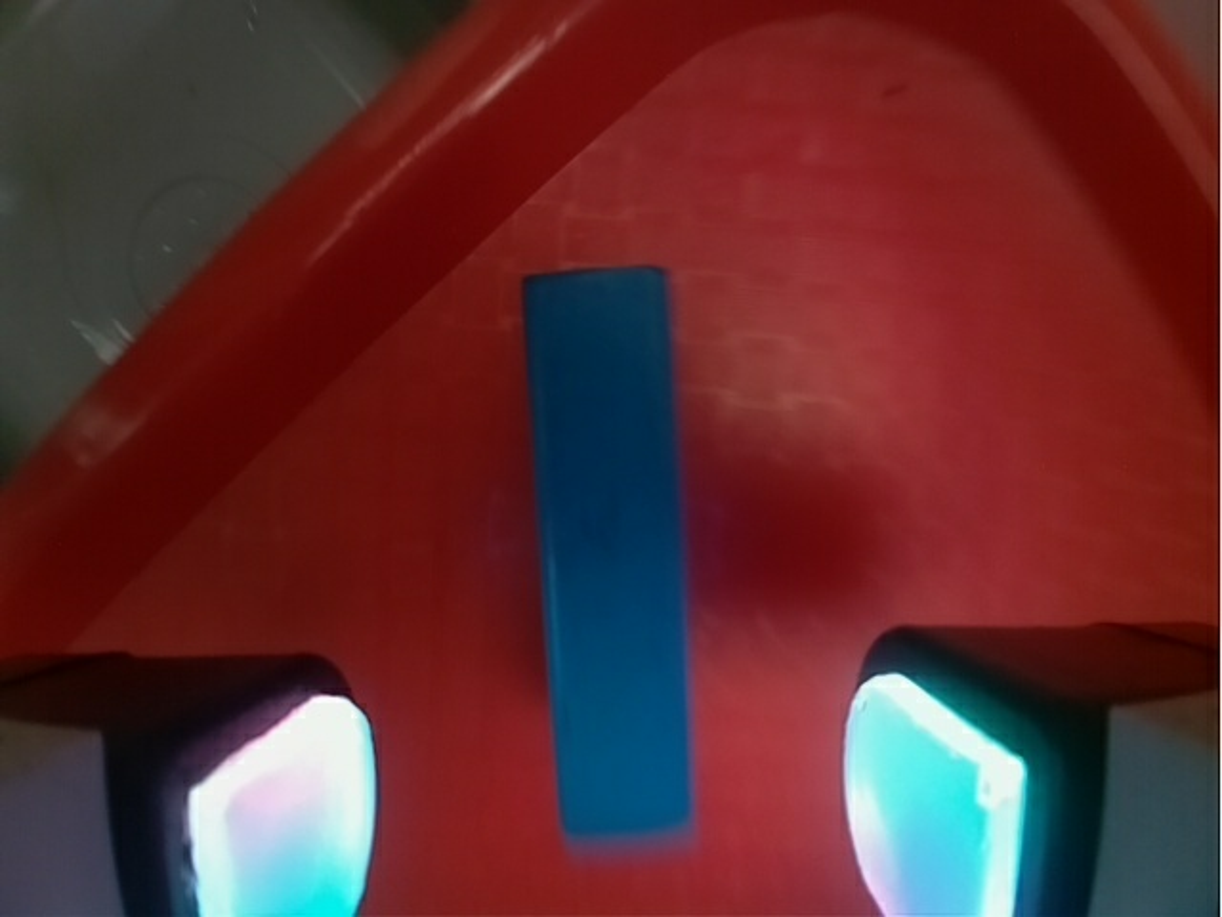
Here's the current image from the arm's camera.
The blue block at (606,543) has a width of 2.4 cm.
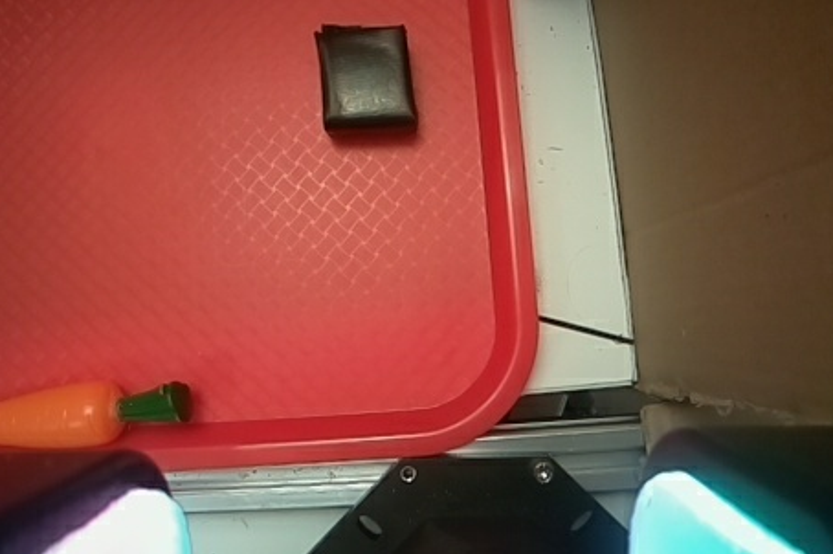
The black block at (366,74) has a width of 4.4 cm.
